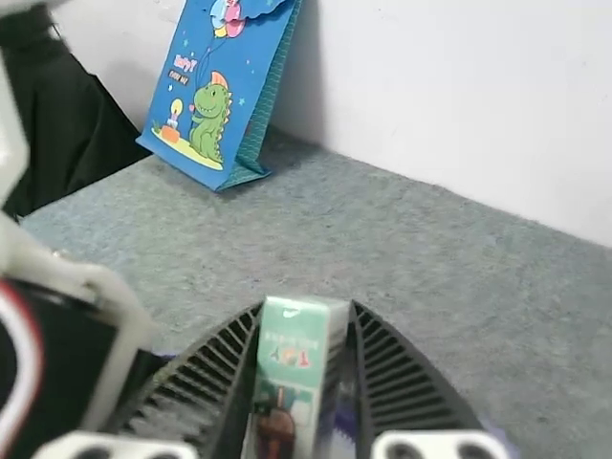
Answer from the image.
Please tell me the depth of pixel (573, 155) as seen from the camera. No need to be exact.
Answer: 0.38 metres
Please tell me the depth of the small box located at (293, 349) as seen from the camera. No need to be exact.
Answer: 0.10 metres
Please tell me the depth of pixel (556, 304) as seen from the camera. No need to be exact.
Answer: 0.35 metres
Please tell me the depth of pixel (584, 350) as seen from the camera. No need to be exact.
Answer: 0.32 metres
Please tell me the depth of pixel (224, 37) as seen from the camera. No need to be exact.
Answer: 0.55 metres
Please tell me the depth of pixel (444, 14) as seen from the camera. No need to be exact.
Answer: 0.40 metres
